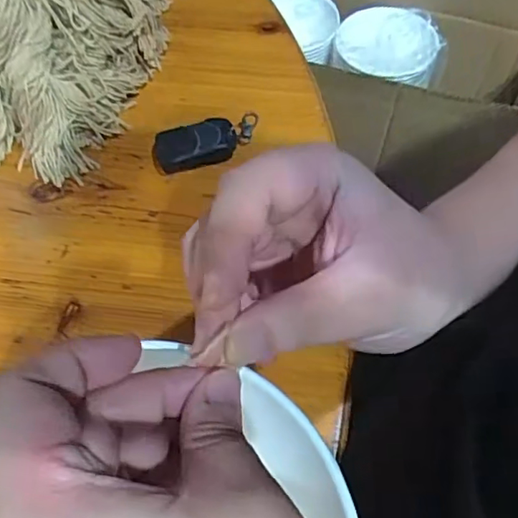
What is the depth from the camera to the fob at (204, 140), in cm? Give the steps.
Opposite edges: (152, 151), (256, 126)
Real size parallel to the image plane: about 8.2 cm
Size in pixels = sqrt((256 - 152)^2 + (151 - 126)^2) = 107 px
Focal length: about 560 px
Depth = focal length * real size / size in pixels = 560 * 8.2 / 107 = 42.9 cm
